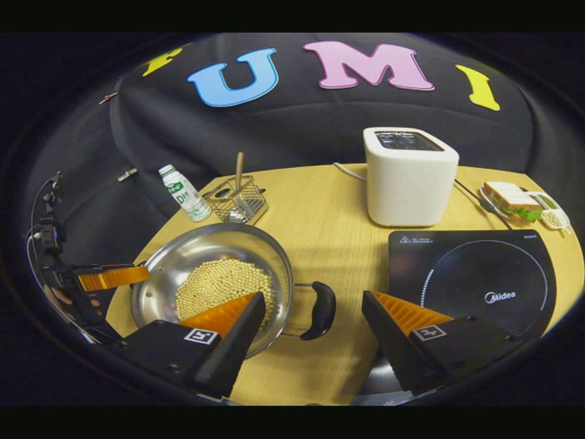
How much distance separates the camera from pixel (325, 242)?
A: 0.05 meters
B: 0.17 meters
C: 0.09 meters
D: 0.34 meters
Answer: D
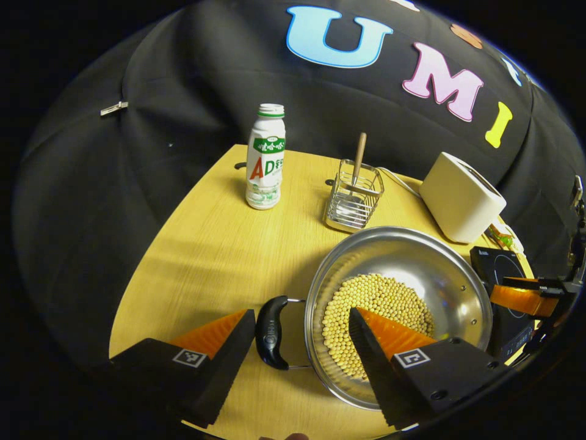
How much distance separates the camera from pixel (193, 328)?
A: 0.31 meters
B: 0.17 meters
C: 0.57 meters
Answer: B
